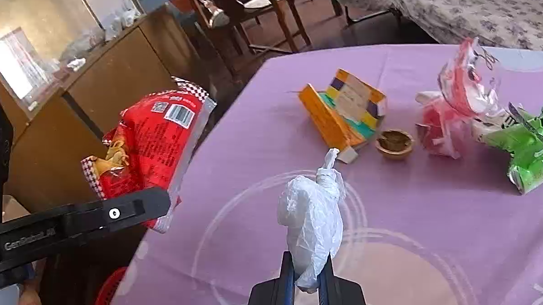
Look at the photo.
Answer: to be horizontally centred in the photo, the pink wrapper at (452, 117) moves left.
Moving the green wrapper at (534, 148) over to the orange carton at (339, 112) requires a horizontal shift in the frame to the left.
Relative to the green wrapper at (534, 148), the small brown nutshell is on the left in the image.
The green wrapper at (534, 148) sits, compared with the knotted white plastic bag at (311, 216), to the right in the photo.
